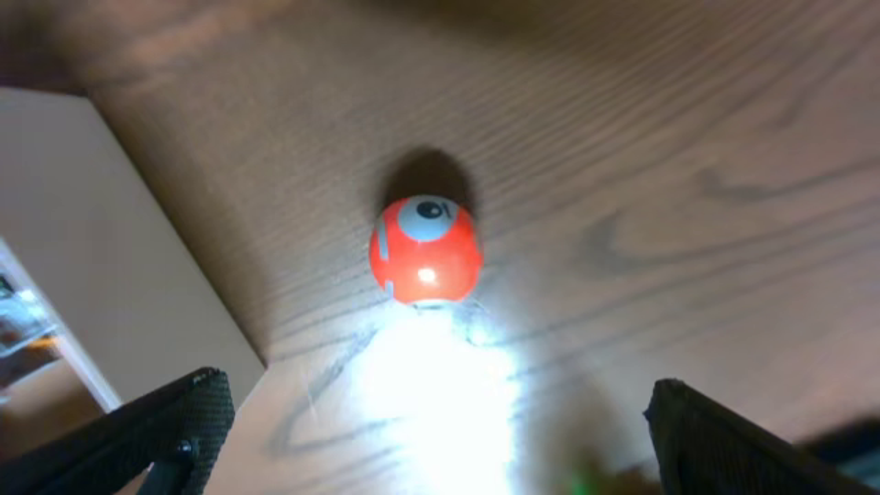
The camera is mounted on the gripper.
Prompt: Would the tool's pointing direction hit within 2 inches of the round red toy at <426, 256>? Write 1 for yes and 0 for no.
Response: 1

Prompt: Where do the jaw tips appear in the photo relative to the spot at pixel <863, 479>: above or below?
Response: above

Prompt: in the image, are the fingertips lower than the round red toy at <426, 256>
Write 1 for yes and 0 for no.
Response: 1

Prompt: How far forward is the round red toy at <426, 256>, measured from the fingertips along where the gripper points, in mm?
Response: 115

